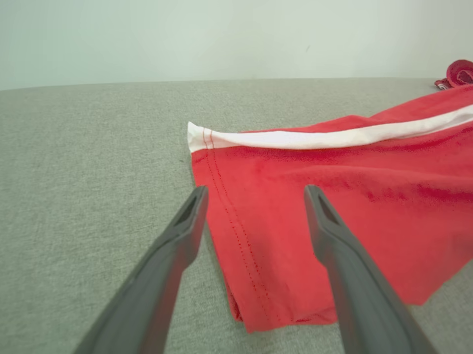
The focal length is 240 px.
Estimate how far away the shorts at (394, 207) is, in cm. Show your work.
True span ≈ 14.6 cm
Opposite edges: (373, 115), (417, 304)
Apparent span = √((417 - 373)² + (304 - 115)²) = 194 px
Depth = focal length × true span / apparent span = 240 × 14.6 / 194 = 18.1 cm
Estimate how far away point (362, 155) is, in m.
0.203
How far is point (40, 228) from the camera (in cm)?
14.1
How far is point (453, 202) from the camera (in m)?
0.174
